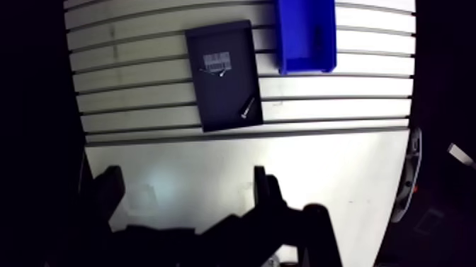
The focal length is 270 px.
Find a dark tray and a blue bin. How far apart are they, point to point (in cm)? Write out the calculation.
Dark tray: at (220, 46), depth ≈ 51.2 cm
Blue bin: at (306, 15), depth ≈ 49.0 cm
Gap across the image ≈ 18.3 cm
Depth gap = 51.2 - 49.0 = 2.2 cm
Distance = sqrt(gap across the image^2 + depth gap^2) = sqrt(18.3^2 + 2.2^2) = 18.4 cm
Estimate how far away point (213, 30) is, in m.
0.479
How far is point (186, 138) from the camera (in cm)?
58.9
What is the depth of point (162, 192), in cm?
63.6
